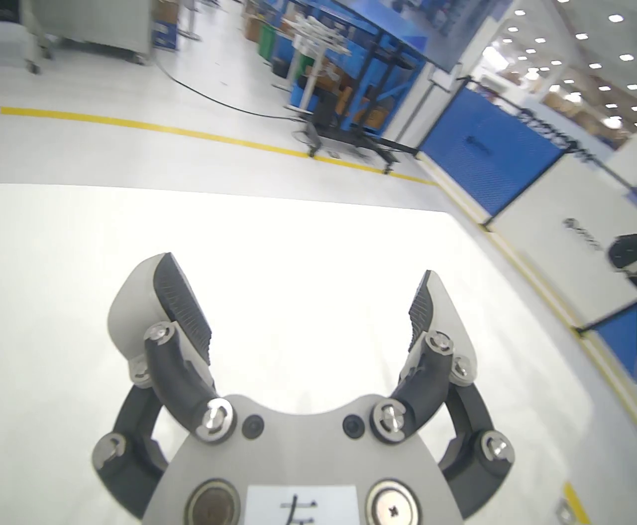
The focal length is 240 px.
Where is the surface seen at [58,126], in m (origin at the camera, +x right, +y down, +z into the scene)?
(-1.478, -0.806, 1.264)

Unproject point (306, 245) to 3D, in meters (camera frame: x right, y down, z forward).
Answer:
(-0.006, -0.028, 0.389)

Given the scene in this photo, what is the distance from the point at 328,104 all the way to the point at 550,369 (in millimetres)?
2409

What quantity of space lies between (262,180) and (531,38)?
4040mm

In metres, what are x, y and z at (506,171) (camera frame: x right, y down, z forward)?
(2.219, -1.039, 2.575)

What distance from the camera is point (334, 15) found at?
9.537 ft

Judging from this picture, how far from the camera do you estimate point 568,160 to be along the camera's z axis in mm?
2100

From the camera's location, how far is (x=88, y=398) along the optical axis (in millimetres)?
181

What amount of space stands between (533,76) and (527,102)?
16.98 inches

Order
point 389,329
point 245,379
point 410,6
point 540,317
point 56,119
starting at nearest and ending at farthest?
1. point 245,379
2. point 389,329
3. point 56,119
4. point 410,6
5. point 540,317

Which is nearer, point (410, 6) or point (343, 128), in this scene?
point (410, 6)

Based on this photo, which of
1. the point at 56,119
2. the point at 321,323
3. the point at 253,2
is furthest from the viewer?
the point at 253,2

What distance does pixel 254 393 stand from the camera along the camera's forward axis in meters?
0.23

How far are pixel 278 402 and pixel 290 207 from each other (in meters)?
0.31

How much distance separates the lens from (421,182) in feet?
9.76

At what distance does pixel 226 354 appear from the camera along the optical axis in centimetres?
24.5

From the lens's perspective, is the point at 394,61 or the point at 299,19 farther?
the point at 299,19

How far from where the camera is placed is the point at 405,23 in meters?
1.72

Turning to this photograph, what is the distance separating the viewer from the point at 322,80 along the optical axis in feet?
9.11

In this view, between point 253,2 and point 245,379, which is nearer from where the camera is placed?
point 245,379

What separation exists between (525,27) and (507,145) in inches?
66.80

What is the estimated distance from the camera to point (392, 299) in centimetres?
39.4

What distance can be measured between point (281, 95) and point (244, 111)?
1.10 m
